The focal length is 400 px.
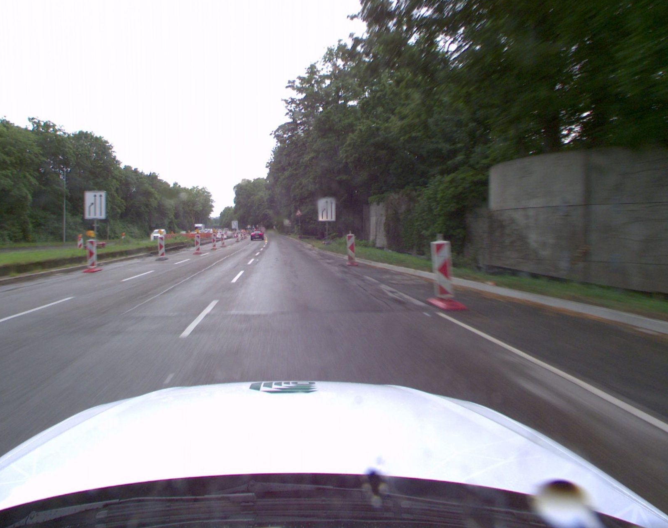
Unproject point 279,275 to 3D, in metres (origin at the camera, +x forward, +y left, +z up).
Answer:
(13.08, 1.88, -0.36)

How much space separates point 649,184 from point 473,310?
6.82 m

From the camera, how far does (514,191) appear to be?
519 inches

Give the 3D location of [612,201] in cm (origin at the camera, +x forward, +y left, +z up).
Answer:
(1160, -715, 168)

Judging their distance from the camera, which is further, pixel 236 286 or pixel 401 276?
pixel 401 276

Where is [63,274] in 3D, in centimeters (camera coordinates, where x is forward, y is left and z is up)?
(1385, 1020, -44)

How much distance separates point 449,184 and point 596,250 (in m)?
9.83

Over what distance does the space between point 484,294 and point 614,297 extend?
2.19m

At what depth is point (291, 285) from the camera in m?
10.9

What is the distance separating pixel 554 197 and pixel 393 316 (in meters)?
7.67

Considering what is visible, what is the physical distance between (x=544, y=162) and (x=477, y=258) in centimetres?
596

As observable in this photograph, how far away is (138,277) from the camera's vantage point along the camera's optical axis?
12632 mm

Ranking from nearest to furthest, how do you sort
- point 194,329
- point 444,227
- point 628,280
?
point 194,329, point 628,280, point 444,227

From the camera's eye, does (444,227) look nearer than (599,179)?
No

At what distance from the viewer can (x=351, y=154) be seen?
2582 centimetres

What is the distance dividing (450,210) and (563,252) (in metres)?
9.48

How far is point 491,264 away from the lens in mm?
13709

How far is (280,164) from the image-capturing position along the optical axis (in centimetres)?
7315

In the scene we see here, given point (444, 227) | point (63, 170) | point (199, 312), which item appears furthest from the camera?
point (63, 170)

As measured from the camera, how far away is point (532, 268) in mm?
12923

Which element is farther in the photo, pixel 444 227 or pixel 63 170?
pixel 63 170

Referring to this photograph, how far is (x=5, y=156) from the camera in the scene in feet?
117

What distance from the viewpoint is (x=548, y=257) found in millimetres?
12535
